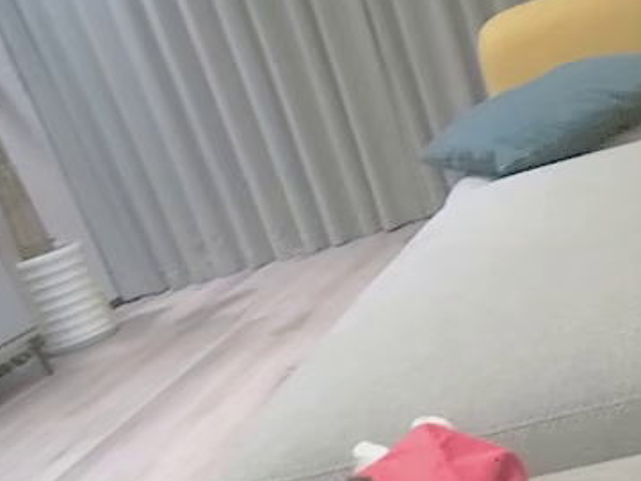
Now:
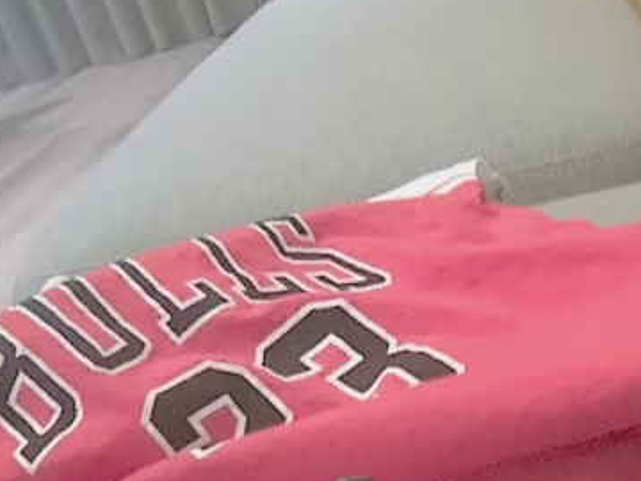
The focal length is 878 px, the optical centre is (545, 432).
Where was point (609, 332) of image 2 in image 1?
out of view
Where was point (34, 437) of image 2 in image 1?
out of view
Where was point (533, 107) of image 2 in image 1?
out of view
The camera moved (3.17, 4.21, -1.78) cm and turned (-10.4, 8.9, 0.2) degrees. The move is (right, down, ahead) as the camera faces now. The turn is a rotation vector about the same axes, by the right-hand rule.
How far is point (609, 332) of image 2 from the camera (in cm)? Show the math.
In image 1: out of view, so can't triangulate
Estimated depth ≈ 24.4 cm
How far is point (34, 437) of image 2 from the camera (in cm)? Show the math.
In image 1: out of view, so can't triangulate
Estimated depth ≈ 26.4 cm
